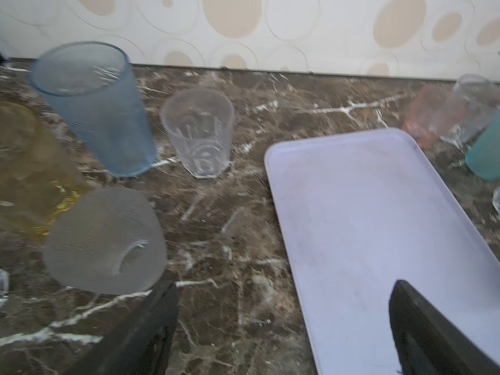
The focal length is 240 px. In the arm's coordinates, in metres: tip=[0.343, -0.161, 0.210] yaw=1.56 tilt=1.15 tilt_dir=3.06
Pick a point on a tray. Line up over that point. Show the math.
Tray: pixel (374, 222)
Spot straight below the gripper: (248, 342)
Error right in the picture ≈ 0.163 m
Error up in the picture ≈ 0.128 m
Picture right, in the arm's axes = (cos(yaw), sin(yaw)) = (cos(1.56), sin(1.56)) = (0.011, 1.000)
Picture up, in the arm's axes = (-sin(yaw), cos(yaw)) = (-1.000, 0.011)
Move = error right * picture right + error up * picture up = 0.163 * (0.011, 1.000) + 0.128 * (-1.000, 0.011) = (-0.126, 0.164) m
Target = tip + move = (0.343, -0.161) + (-0.126, 0.164) = (0.217, 0.003) m
Distance to move = sqrt((-0.126)^2 + 0.164^2) = 0.207 m
Already lined up (within 0.02 m)? 0.207 >= 0.02, so no
